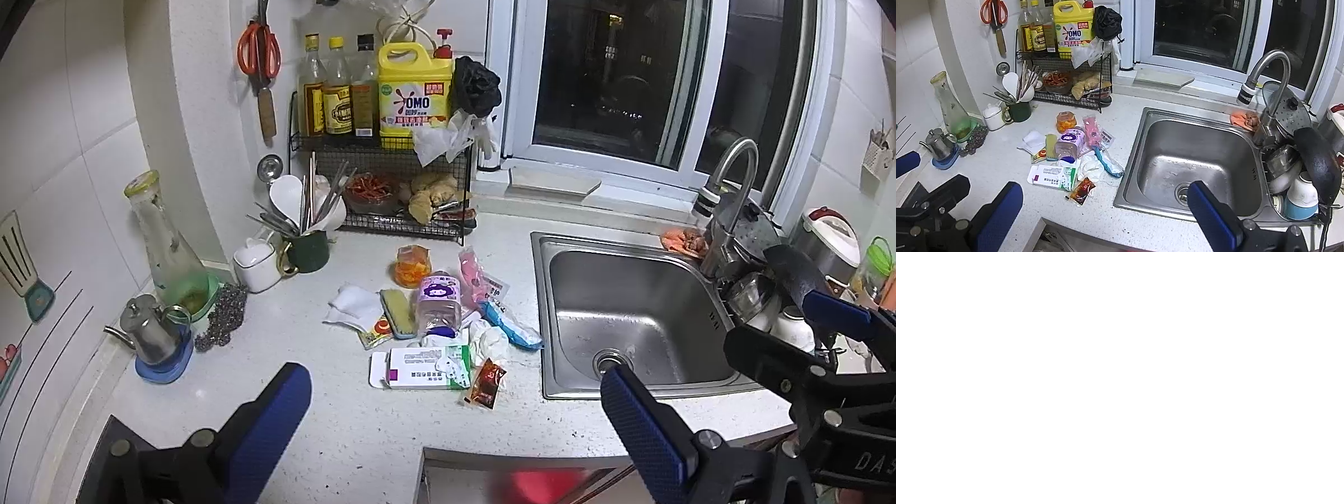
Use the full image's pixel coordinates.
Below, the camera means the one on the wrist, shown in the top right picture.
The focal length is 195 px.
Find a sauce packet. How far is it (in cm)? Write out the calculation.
Location: (1083, 189)
Edge pixels: (1074, 201), (1092, 181)
Apparent size = sqrt((1092 - 1074)**2 + (201 - 181)**2) = 27 px
Actual size ~ 6.0 cm
Depth = focal length * actual size / apparent size = 195 * 6.0 / 27 = 43.3 cm
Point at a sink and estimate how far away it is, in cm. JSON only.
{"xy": [1187, 163], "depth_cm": 66.5}
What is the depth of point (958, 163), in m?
0.484
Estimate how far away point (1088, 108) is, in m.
0.671
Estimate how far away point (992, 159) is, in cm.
49.8
